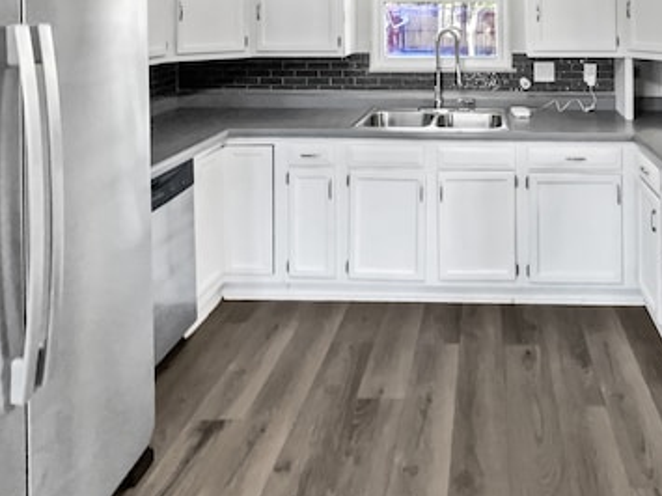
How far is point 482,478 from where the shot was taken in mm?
3212

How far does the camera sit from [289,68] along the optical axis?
625 centimetres

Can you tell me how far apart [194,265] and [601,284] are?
1999 mm

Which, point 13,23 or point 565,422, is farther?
point 565,422

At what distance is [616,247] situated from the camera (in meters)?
5.20

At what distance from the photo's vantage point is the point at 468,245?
5.32 metres

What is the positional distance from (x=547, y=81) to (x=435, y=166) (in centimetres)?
120

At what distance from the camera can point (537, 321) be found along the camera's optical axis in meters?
5.06

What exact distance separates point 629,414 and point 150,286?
1.76m

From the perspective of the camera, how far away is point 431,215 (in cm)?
532

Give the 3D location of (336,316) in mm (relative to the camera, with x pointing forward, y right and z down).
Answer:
(5188, 27, 332)

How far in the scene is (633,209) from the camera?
5152mm

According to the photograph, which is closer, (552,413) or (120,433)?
(120,433)

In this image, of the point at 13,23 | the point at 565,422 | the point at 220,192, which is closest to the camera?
the point at 13,23

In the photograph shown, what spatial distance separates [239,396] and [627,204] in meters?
2.24

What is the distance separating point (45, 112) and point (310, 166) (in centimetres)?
311

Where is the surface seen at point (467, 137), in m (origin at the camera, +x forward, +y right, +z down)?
(5.24, 0.67, -0.54)

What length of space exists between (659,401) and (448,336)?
1.17 meters

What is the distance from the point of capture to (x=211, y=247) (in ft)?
16.9

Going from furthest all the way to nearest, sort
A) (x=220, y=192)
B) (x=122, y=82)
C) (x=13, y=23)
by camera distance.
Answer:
(x=220, y=192)
(x=122, y=82)
(x=13, y=23)

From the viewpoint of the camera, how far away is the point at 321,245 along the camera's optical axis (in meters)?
5.42

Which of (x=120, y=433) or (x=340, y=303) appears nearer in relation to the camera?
(x=120, y=433)

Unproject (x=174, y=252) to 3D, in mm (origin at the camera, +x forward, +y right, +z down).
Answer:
(4359, -641, 20)
